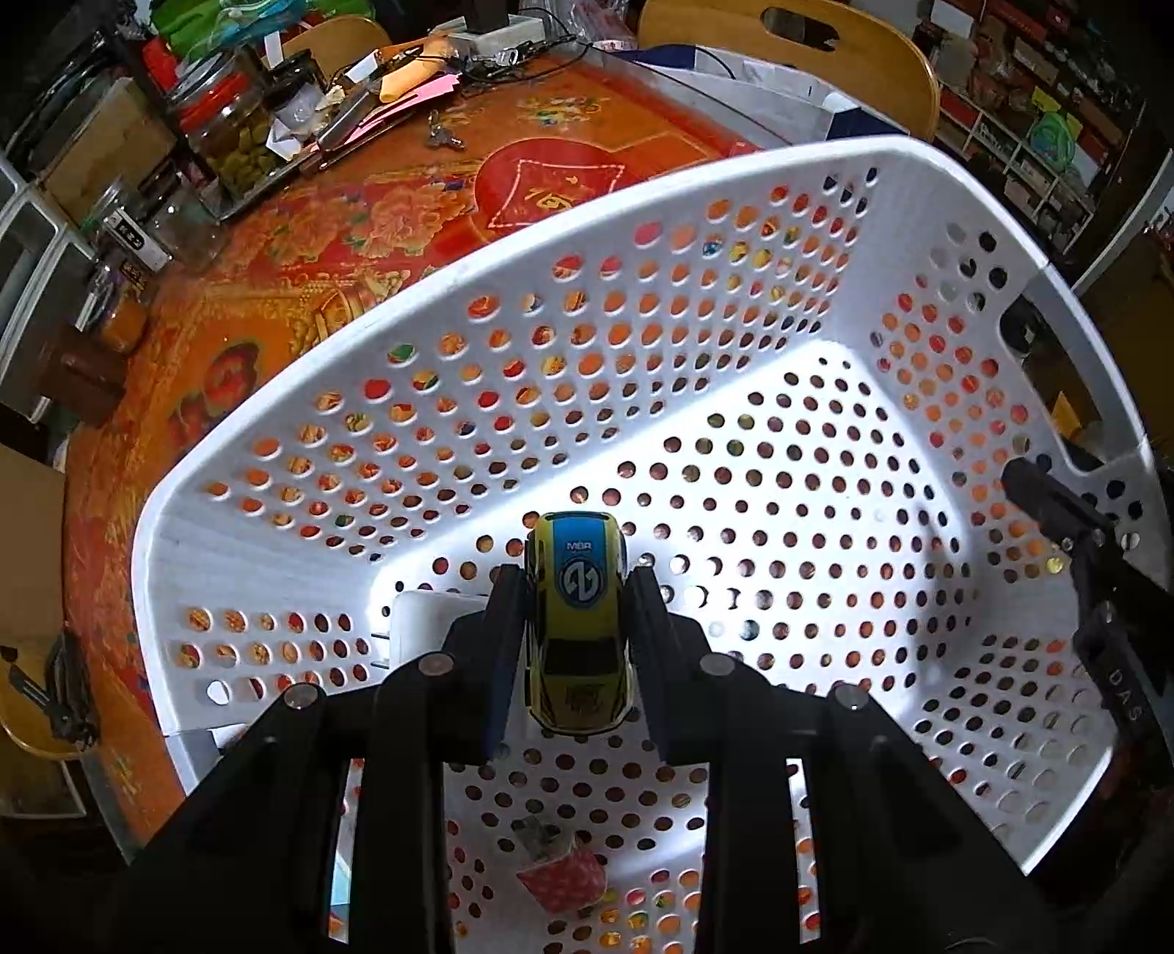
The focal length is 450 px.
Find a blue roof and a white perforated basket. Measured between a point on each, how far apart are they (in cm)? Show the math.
Blue roof: at (579, 623), depth ≈ 10.4 cm
White perforated basket: at (456, 278), depth ≈ 10.3 cm
Offset across the image ≈ 9.0 cm
Depth offset = 10.4 - 10.3 = 0.1 cm
Distance = sqrt(offset across the image^2 + depth offset^2) = sqrt(9.0^2 + 0.1^2) = 9.0 cm
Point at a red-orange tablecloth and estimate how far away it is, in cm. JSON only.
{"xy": [381, 212], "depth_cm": 32.1}
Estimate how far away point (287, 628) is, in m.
0.14
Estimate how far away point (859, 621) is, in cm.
17.4
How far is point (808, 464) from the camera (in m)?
0.20
